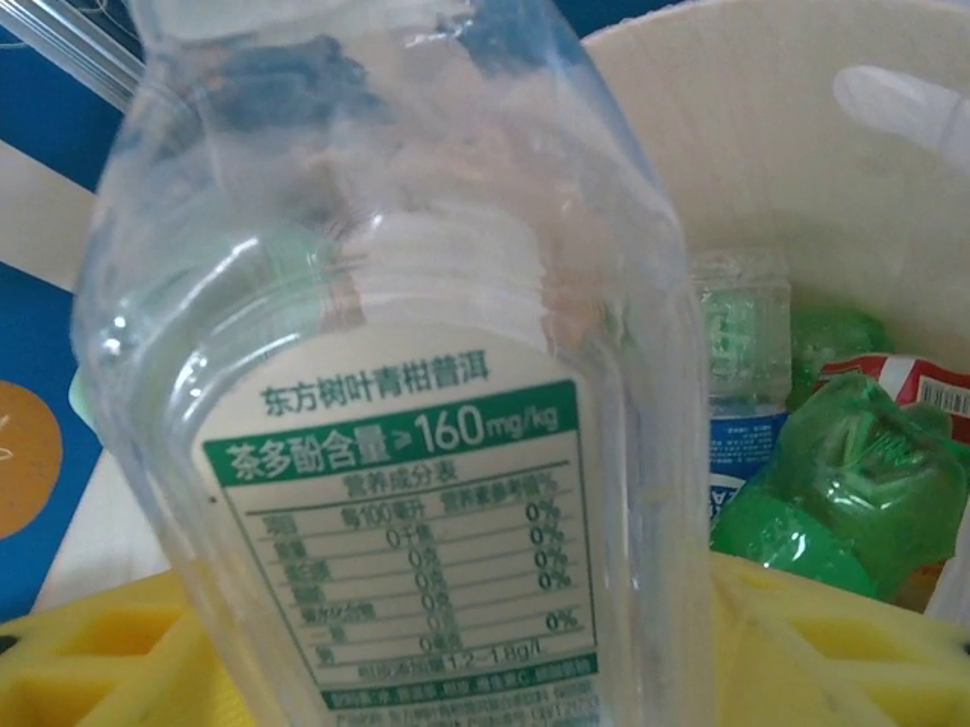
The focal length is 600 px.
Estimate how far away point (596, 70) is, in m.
0.25
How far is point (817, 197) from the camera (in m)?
0.26
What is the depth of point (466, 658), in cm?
6.5
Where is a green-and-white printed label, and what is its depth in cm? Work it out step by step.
Pixel: (409, 496)
Edges: (242, 529), (589, 526)
Span in the image = √((589 − 242)² + (529 − 526)²) = 347 px
True span ≈ 3.5 cm
Depth = focal length × true span ÷ span in the image = 600 × 3.5 ÷ 347 = 6.1 cm
